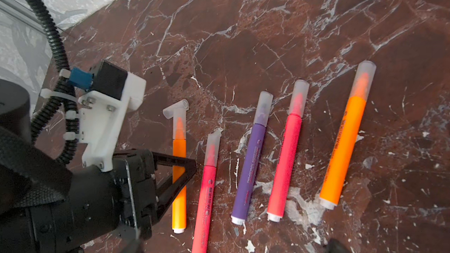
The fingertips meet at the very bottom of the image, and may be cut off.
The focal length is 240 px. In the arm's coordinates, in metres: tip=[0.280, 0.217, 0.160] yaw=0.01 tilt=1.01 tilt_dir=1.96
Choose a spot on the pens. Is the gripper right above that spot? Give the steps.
Pens: pixel (249, 164)
Where the gripper would land: (314, 238)
Gap right in the picture ≈ -0.054 m
Gap up in the picture ≈ 0.067 m
Picture right, in the arm's axes = (cos(yaw), sin(yaw)) = (cos(0.01), sin(0.01)) = (1.000, 0.010)
Picture up, in the arm's axes = (-sin(yaw), cos(yaw)) = (-0.010, 1.000)
Move = gap right × picture right + gap up × picture up = -0.054 × (1.000, 0.010) + 0.067 × (-0.010, 1.000) = (-0.055, 0.066) m
Goal = tip + move = (0.280, 0.217) + (-0.055, 0.066) = (0.225, 0.283) m
Length of the move = √((-0.055)² + 0.066²) = 0.086 m
Lined up (within 0.02 m)? 0.086 ≥ 0.02, so no
